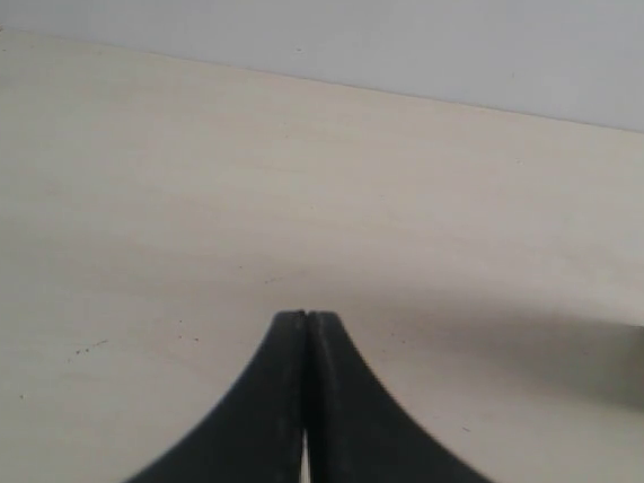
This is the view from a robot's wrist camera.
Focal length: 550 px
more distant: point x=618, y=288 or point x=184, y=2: Point x=184, y=2
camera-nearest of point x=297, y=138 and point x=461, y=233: Point x=461, y=233
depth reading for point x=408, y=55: 0.63 m
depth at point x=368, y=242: 0.43 m
